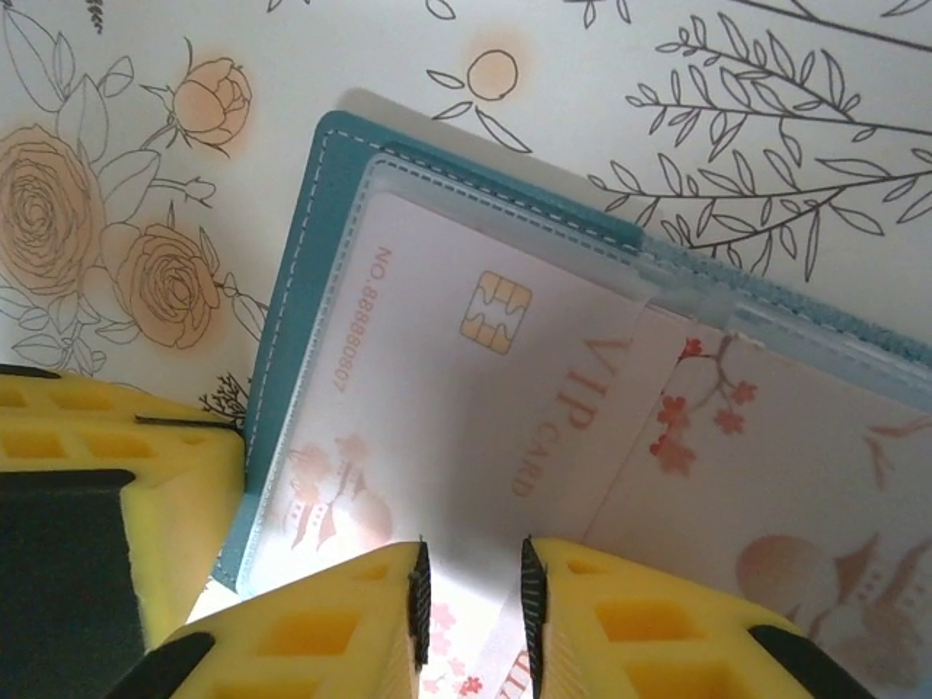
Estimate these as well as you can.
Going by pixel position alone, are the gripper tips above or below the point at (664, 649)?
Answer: above
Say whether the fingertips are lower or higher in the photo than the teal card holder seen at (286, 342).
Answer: lower
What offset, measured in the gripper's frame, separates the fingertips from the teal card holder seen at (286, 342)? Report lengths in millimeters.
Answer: left by 37 millimetres, up by 26 millimetres, forward by 32 millimetres
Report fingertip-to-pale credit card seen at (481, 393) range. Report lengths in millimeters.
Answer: approximately 28 millimetres
